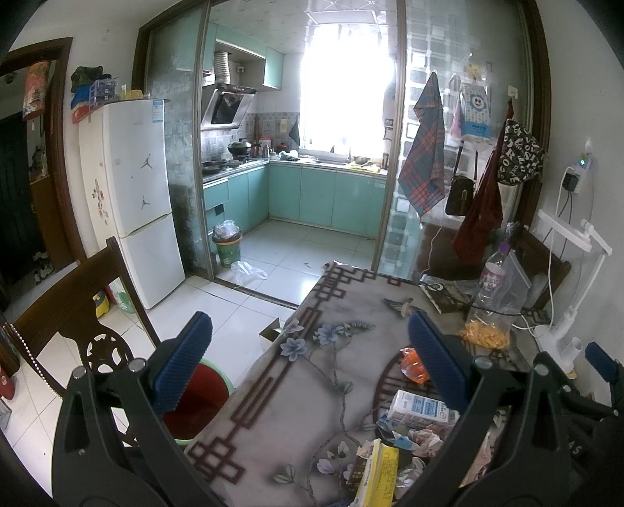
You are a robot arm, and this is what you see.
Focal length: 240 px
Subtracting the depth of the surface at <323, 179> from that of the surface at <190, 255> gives -2.5 feet.
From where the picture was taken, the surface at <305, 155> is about 9.7 feet away.
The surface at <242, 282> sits 6.1 feet from the camera.
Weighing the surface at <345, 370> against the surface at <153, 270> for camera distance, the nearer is the surface at <345, 370>.
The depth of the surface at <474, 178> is 2.9 feet.
